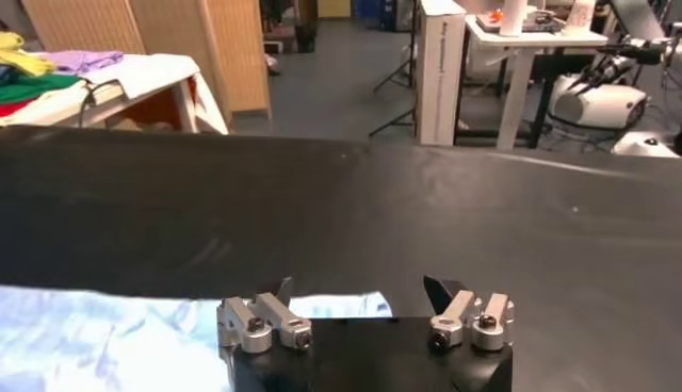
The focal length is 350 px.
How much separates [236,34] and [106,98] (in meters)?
1.631

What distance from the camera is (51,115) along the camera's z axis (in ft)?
2.425

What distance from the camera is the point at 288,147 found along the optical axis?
531 mm

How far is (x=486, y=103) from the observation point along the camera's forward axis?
9.433 ft

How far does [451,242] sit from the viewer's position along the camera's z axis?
34.5cm

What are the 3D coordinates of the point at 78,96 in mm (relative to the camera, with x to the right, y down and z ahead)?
(-626, -248, 820)

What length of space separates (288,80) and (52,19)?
2.053 m

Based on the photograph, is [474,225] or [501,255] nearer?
[501,255]

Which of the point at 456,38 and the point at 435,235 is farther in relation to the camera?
the point at 456,38

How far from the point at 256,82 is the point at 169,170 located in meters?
2.312

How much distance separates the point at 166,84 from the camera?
1030 mm

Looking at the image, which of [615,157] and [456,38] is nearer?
[615,157]

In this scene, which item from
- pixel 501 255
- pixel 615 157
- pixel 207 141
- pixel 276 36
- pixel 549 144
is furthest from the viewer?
pixel 276 36

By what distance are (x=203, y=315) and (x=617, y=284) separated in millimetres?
345

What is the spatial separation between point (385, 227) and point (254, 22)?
7.991 feet

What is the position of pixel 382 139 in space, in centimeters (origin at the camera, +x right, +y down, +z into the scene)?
(26.5, -42.6, 240.2)

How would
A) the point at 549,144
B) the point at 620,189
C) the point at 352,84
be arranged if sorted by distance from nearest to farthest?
1. the point at 620,189
2. the point at 549,144
3. the point at 352,84

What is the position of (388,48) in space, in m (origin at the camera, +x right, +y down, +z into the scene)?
(0.608, -2.057, 4.708)

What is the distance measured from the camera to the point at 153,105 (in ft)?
4.101

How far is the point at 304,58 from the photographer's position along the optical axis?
4.491m

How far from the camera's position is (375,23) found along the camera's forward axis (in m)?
6.341

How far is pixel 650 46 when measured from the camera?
1141mm

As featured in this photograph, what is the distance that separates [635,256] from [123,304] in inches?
17.97
